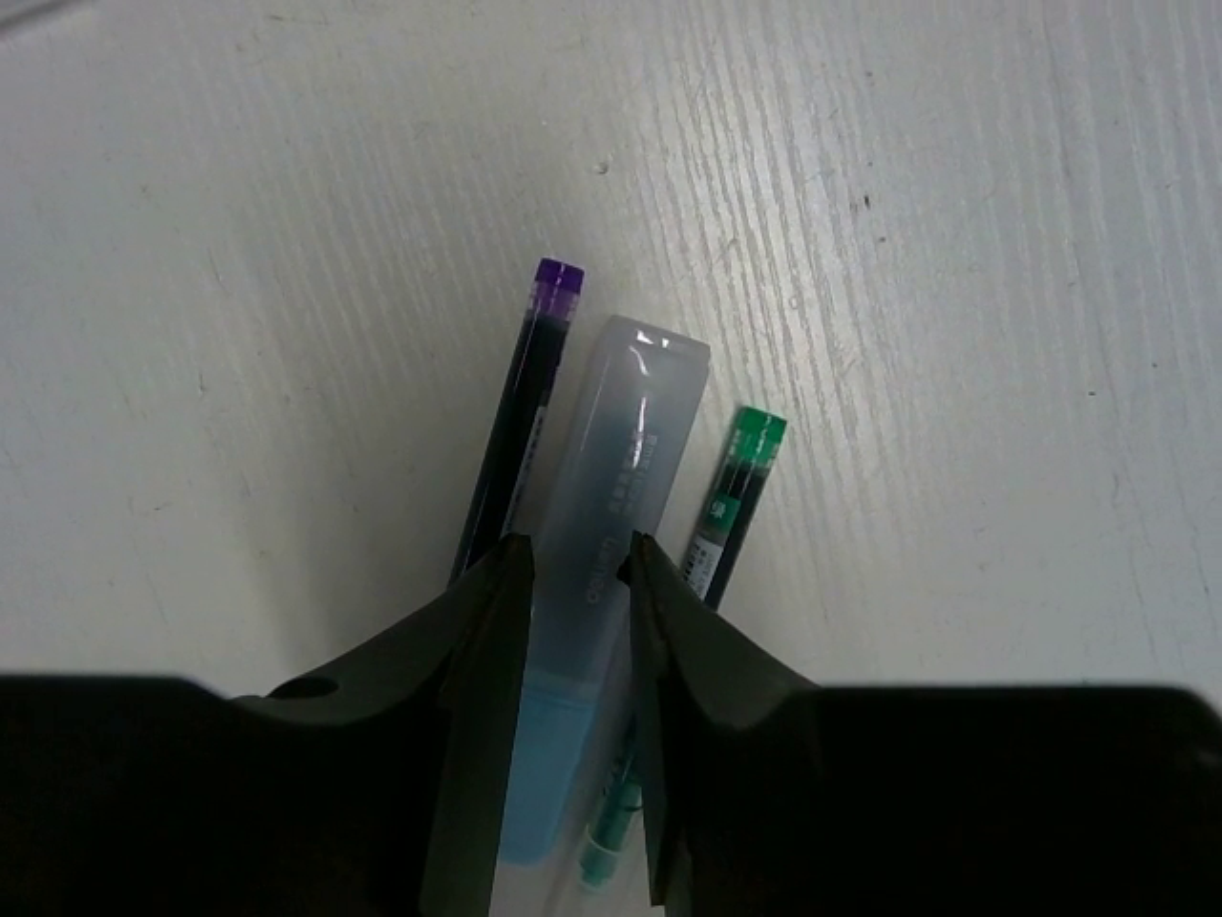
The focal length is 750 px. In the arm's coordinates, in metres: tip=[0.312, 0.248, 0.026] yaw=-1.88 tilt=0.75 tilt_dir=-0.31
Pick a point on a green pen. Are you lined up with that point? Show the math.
Green pen: at (757, 434)
Going straight down, the gripper lands at: (582, 539)
Error right in the picture ≈ 0.036 m
Error up in the picture ≈ 0.023 m
Picture right, in the arm's axes = (cos(yaw), sin(yaw)) = (cos(-1.88), sin(-1.88)) = (-0.304, -0.953)
Picture up, in the arm's axes = (-sin(yaw), cos(yaw)) = (0.953, -0.304)
Move = error right * picture right + error up * picture up = 0.036 * (-0.304, -0.953) + 0.023 * (0.953, -0.304) = (0.011, -0.041) m
Goal = tip + move = (0.312, 0.248) + (0.011, -0.041) = (0.323, 0.207) m
Distance to move = sqrt(0.011^2 + (-0.041)^2) = 0.042 m
Lined up (within 0.02 m)? 0.042 >= 0.02, so no
